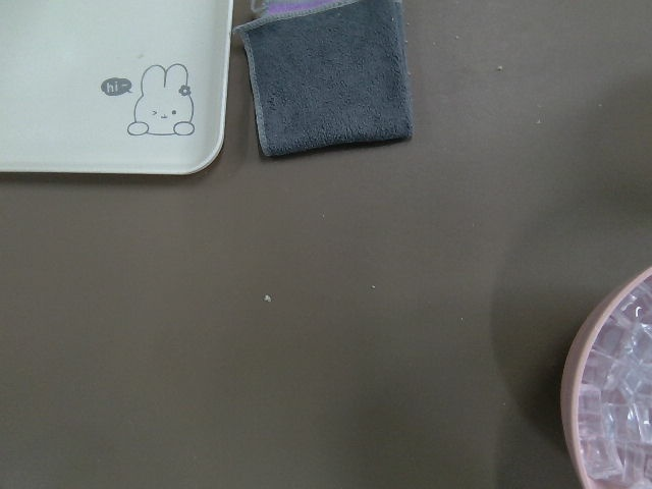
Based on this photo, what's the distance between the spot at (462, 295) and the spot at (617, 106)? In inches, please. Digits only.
7.3

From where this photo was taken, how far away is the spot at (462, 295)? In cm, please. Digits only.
35.4

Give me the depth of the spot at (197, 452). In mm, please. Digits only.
367

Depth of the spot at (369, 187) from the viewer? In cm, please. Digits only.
37.1

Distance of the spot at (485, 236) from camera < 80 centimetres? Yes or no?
Yes.

